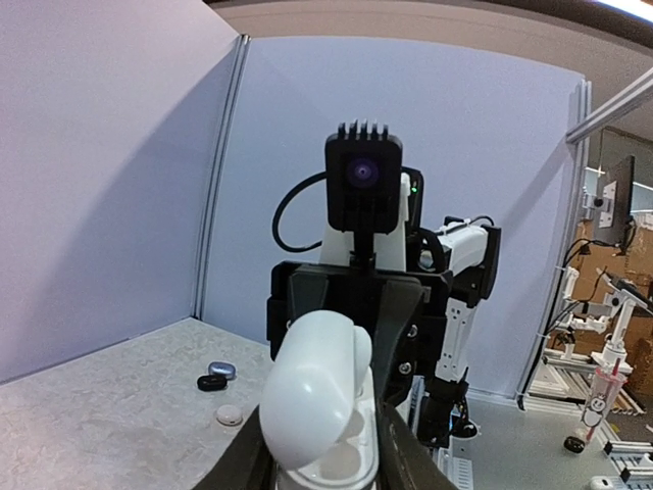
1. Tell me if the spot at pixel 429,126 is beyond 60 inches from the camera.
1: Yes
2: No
2
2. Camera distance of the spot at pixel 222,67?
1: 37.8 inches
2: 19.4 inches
1
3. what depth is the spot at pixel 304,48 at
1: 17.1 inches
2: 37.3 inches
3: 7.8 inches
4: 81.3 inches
2
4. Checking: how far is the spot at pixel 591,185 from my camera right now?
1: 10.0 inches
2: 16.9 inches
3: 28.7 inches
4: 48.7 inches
3
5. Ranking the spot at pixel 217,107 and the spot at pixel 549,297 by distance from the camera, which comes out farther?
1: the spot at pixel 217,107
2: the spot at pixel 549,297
1
